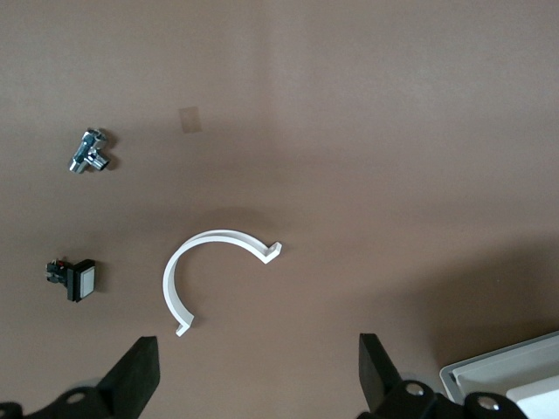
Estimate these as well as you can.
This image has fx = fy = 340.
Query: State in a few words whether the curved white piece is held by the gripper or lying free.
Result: Lying free on the surface
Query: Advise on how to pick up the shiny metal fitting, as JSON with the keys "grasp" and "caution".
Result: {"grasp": "pinch it firmly across its main body", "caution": "its smooth, rounded surface may slip or roll"}
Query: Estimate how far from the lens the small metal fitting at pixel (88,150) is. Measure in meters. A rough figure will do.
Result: approx. 0.40 m
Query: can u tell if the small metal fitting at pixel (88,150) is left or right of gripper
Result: left
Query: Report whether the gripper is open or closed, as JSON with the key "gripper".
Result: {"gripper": "open"}
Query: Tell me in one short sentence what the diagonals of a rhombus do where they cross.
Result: They bisect each other at right angles.
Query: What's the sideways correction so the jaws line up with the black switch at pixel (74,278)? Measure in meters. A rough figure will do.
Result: left by 0.27 m
